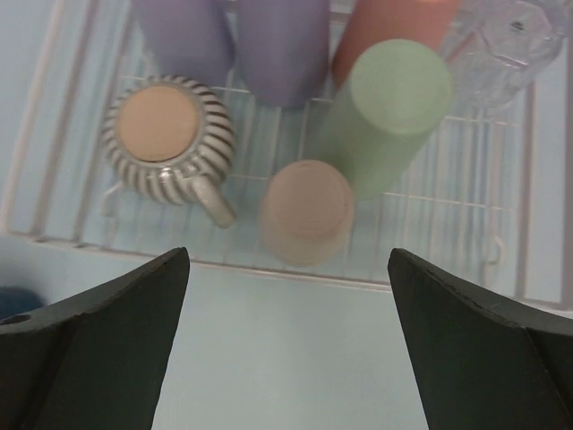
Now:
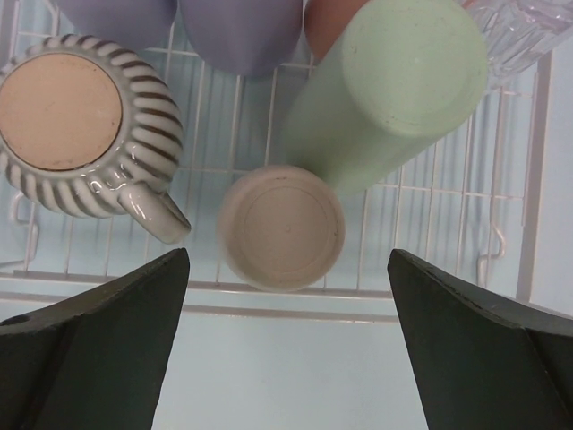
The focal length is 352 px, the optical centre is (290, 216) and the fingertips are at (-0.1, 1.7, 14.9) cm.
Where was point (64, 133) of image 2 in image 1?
[158, 137]
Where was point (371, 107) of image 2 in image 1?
[371, 115]
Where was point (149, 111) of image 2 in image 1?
[215, 124]
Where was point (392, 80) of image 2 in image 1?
[385, 97]
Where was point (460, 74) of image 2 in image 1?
[433, 93]
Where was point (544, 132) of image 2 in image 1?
[531, 152]
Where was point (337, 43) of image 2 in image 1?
[348, 75]
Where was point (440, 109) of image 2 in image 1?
[419, 116]
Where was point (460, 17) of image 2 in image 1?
[430, 56]
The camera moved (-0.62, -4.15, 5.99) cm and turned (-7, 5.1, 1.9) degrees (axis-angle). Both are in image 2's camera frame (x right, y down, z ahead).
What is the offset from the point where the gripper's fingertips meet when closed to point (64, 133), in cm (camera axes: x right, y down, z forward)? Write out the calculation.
Match in image 1: (158, 137)
Lens distortion: small
Corrected for the turn = (158, 137) rotated by (7, -5.1, -1.9) degrees = (112, 91)
Shift in x = 112 − 64 = 48 px
Pixels from centre = 112 − 290 = -178 px
Depth = (focal length × move right − pixels from centre × move ahead) / shift = (352 × (-0.62) − (-178) × 5.99) / 48 = (-218.24 − (-1066.22)) / 48 = 847.98 / 48 = 17.7 cm
Right of the camera ≈ -11.5 cm
Down from the camera ≈ -4.3 cm
From the fingertips = (right, down, depth) − fingertips = (-11.5, -4.3, 17.7) − (-0.1, 1.7, 14.9) = (-11.4, -6.0, 2.8) cm
Between the fingers? no
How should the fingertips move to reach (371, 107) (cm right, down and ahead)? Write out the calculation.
Match in image 1: (371, 115)
Lens distortion: small
Corrected for the turn = (371, 115) rotated by (7, -5.1, -1.9) degrees = (337, 66)
Shift in y = 66 − 107 = -41 px
Pixels from centre = 66 − 216 = -150 px
Depth = (focal length × move down − pixels from centre × move ahead) / shift = (352 × (-4.15) − (-150) × 5.99) / (-41) = (-1460.8 − (-898.5)) / (-41) = -562.3 / (-41) = 13.7 cm
Right of the camera = (x − centre x) × depth / focal length = (371 − 290) × 13.7 / 352 = 3.2 cm
Down from the camera = (y − centre y) × depth / focal length = (107 − 216) × 13.7 / 352 = -4.2 cm
From the fingertips = (right, down, depth) − fingertips = (3.2, -4.2, 13.7) − (-0.1, 1.7, 14.9) = (3.3, -5.9, -1.2) cm
Between the fingers? no
